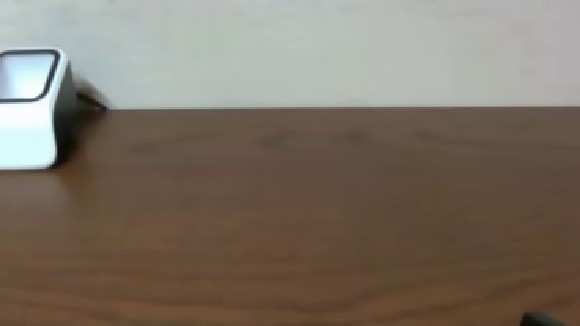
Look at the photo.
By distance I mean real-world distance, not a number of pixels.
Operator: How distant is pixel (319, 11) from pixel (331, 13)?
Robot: 0.5 in
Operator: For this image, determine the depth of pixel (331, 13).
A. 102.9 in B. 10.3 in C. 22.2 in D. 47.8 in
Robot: C.
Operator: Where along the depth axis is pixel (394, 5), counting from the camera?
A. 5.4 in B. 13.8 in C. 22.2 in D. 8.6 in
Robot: C.
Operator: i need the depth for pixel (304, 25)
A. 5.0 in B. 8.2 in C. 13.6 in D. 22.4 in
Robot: D.
